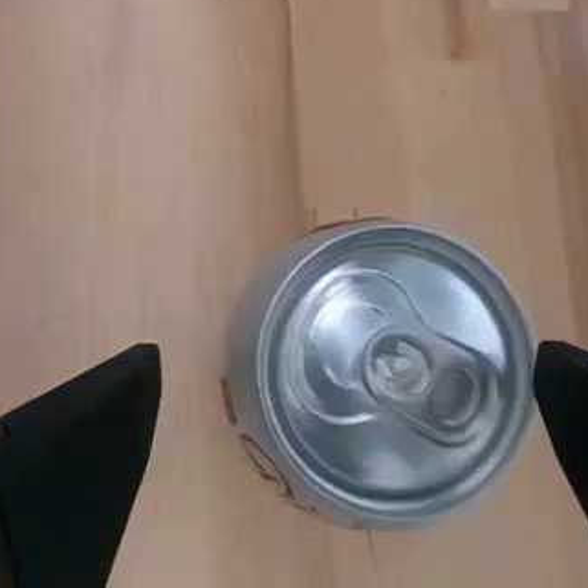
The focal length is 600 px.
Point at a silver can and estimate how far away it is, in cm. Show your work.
Position in the image: (380, 378)
Endpoints: (378, 220), (378, 526)
Span in pixels = 526 - 220 = 306 px
True span: about 5.6 cm
Distance from the camera = focal length * true span / span in pixels = 600 * 5.6 / 306 = 11.0 cm
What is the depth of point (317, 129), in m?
0.248
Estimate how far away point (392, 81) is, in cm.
25.7
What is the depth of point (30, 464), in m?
0.064
